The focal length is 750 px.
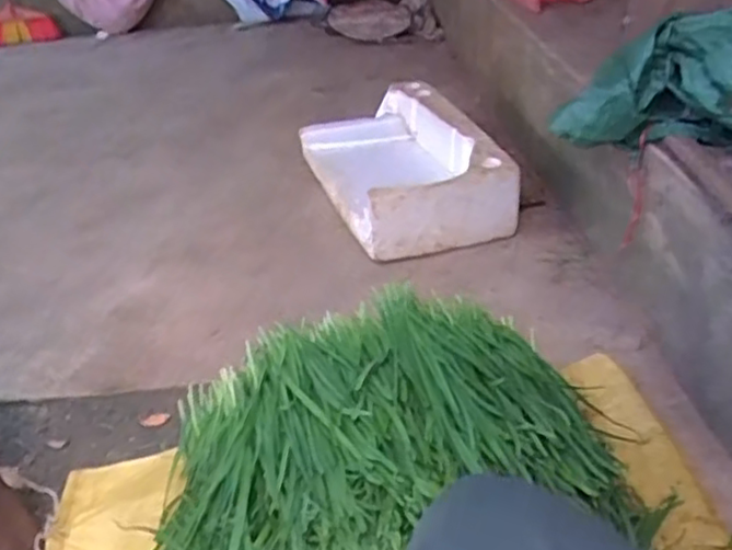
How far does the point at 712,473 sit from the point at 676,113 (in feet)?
1.87

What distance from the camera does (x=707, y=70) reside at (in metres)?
1.11

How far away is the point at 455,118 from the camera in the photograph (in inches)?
71.51

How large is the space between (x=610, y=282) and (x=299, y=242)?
0.69 metres

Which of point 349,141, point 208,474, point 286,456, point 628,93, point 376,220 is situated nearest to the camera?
point 286,456

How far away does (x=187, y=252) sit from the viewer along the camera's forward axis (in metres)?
1.71

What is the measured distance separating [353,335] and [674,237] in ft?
1.92

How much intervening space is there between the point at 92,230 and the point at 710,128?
1.28 metres

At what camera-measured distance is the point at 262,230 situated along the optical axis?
1.77m

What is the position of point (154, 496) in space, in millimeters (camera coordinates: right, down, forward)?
(-311, 326, 1112)

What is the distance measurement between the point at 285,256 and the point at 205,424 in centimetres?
65.0

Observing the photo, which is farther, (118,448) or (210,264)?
(210,264)

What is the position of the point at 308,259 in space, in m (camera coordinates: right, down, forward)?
(-0.131, -0.036, 1.702)

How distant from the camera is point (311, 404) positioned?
0.89 metres

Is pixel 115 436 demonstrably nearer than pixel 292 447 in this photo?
No

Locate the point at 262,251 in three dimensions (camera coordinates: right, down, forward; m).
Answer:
(-0.234, -0.053, 1.694)

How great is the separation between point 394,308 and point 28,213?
124.1cm

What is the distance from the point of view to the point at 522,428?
0.87 m

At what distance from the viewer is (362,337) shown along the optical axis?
1.03m

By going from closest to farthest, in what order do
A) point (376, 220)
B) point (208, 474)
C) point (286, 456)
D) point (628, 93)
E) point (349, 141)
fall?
1. point (286, 456)
2. point (208, 474)
3. point (628, 93)
4. point (376, 220)
5. point (349, 141)

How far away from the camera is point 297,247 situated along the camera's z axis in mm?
1707

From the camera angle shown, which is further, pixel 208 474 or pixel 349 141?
pixel 349 141

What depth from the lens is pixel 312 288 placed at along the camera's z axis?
65.12 inches
